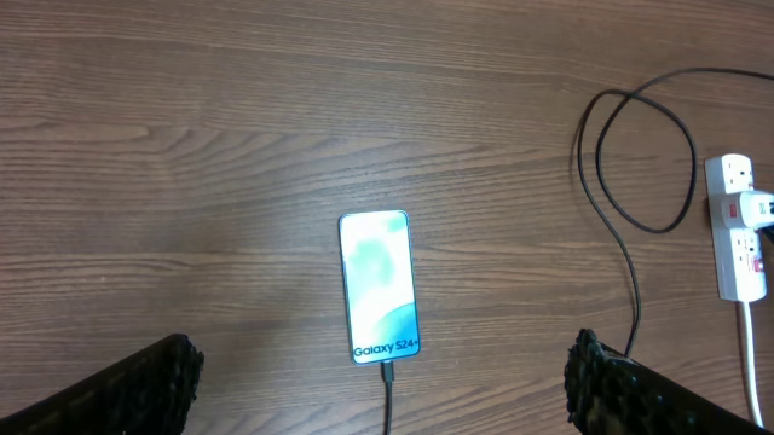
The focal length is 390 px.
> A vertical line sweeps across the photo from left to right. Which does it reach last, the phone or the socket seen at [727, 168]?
the socket
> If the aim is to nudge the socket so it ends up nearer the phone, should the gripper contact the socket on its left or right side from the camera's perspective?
right
